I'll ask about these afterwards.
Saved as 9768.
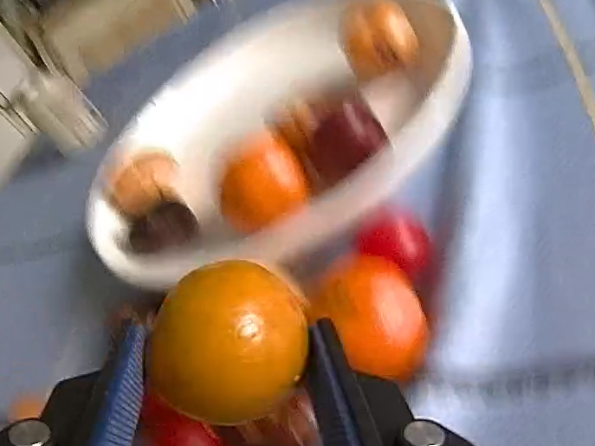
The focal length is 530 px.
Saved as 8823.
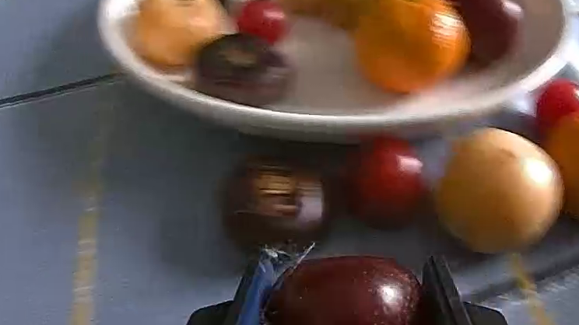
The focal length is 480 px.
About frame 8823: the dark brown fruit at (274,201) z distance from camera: 16 cm
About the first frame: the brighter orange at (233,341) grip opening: 4 cm
